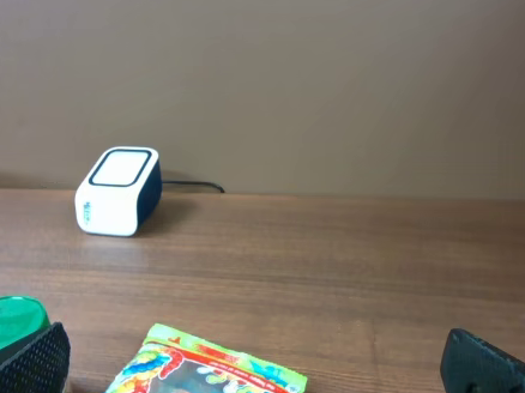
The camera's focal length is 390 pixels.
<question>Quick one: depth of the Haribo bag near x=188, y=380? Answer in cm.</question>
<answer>Depth: 26.4cm.</answer>
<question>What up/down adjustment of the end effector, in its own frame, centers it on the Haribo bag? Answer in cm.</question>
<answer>About 14.8cm down.</answer>
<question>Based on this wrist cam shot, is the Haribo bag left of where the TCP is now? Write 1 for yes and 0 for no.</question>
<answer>1</answer>
